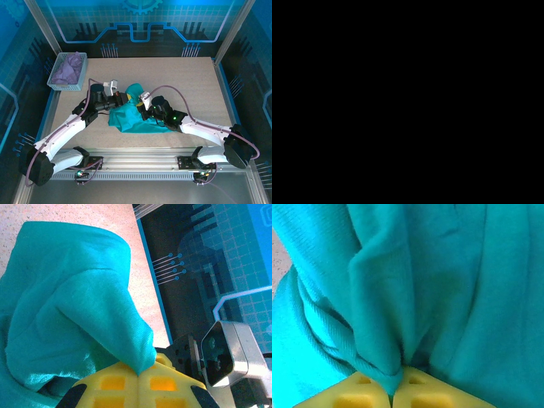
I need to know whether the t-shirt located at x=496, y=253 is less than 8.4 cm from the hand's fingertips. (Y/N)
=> Y
